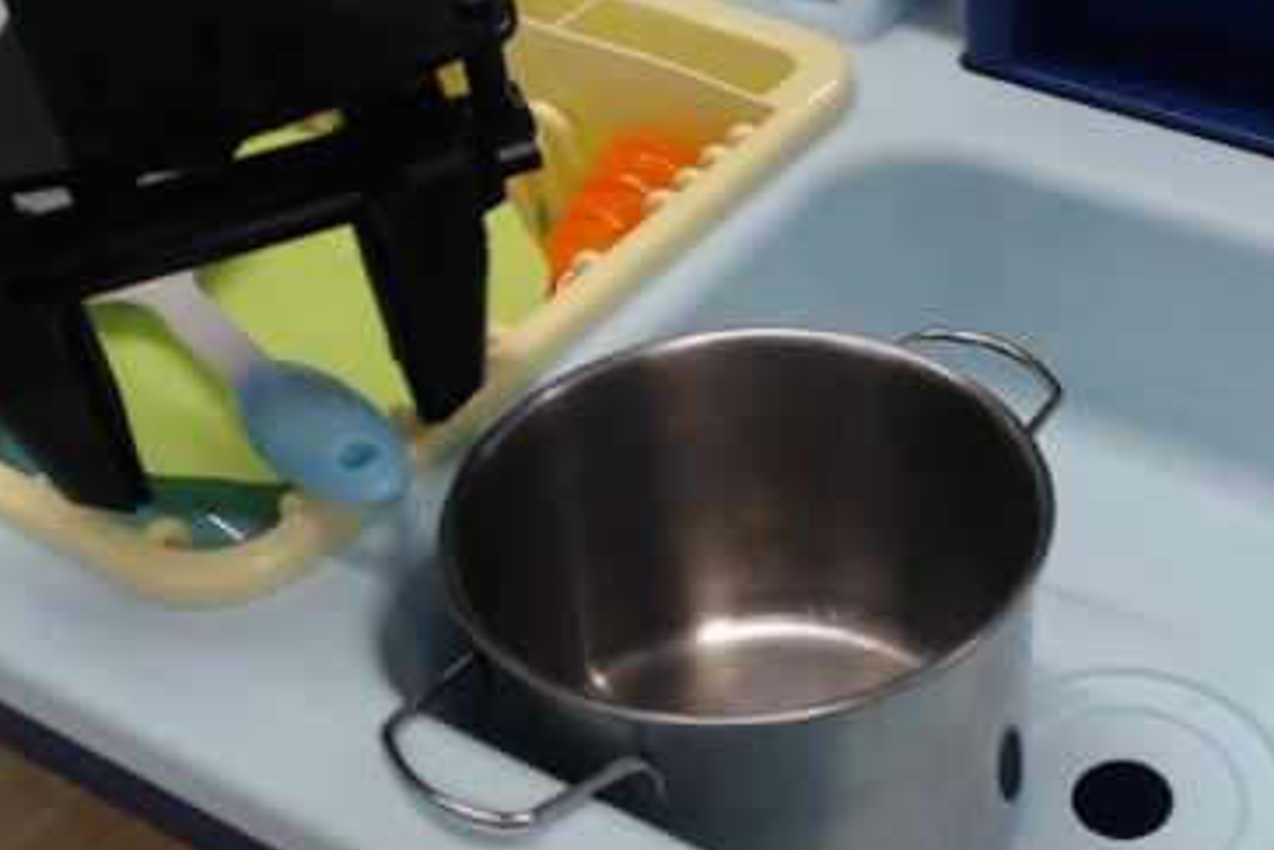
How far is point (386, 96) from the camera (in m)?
0.314
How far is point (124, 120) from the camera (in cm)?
28.6
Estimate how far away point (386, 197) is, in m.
0.311
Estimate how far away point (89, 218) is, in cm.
30.9
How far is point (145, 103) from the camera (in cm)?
28.5
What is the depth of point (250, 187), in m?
0.313
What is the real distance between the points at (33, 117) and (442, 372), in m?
0.072
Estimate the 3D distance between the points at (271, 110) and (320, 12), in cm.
2.2
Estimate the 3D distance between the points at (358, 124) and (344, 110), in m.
0.004
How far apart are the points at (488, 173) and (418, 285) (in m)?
0.020
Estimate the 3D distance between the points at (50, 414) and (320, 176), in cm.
5.3
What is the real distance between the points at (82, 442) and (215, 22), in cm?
7.2
